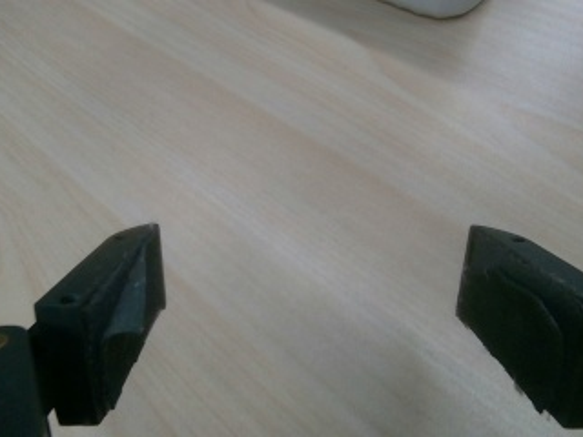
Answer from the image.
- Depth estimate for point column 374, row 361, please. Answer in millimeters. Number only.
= 130
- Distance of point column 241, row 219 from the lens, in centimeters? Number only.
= 15.8
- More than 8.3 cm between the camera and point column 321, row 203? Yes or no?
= yes
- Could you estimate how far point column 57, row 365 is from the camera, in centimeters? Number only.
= 6.3
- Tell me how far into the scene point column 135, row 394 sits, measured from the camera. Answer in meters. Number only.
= 0.127
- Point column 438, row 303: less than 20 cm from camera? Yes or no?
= yes
